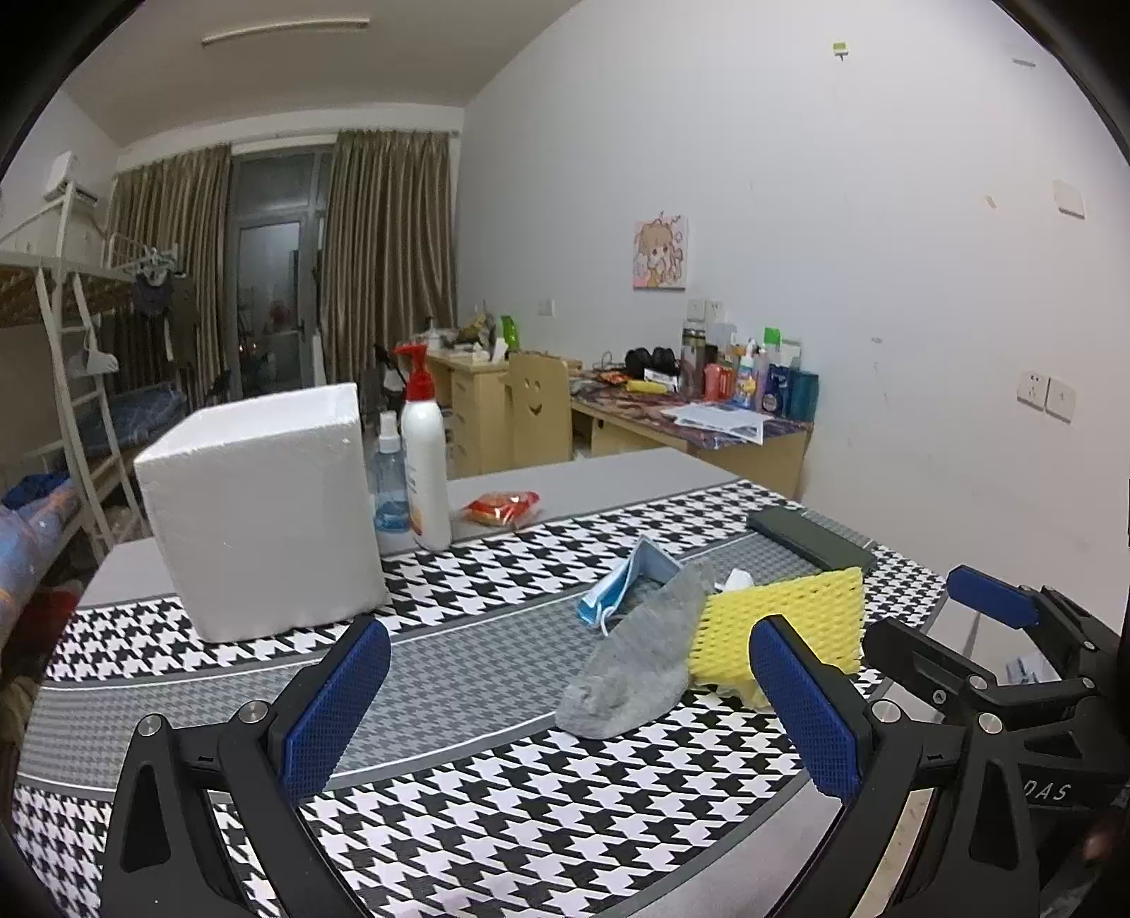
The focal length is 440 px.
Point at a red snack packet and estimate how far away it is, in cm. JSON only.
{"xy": [503, 508], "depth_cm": 46.9}
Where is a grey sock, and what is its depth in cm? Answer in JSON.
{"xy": [633, 677], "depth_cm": 27.1}
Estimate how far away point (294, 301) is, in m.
2.935
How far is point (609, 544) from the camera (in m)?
0.448
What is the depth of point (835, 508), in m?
1.116
